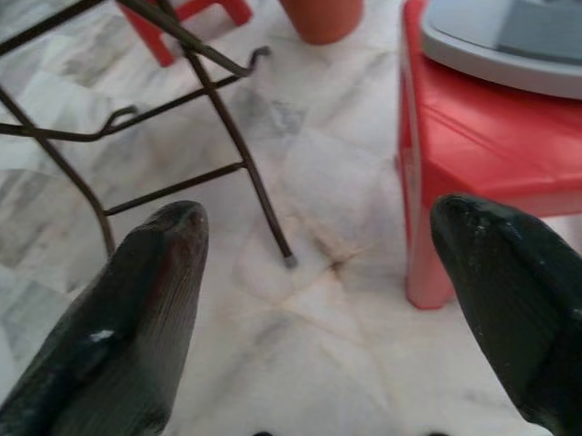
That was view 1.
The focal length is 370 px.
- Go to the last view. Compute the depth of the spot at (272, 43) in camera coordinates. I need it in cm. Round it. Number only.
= 102
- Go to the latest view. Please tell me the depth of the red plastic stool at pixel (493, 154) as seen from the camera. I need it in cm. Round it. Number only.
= 28
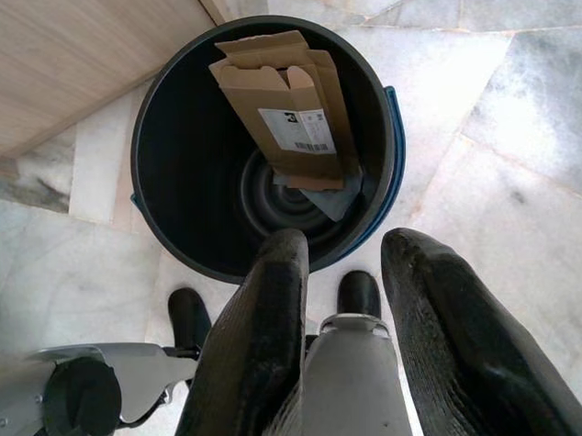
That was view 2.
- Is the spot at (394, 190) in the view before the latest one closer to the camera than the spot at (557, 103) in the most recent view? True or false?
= False
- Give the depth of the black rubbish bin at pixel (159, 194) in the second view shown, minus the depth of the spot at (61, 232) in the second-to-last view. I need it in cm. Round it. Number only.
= -64
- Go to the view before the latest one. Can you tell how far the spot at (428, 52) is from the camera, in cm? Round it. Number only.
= 30
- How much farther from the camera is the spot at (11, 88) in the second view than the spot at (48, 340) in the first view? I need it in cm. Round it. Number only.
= 48
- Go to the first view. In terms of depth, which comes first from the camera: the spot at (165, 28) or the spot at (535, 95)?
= spot at (535, 95)
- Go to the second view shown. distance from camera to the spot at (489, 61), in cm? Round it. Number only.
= 61
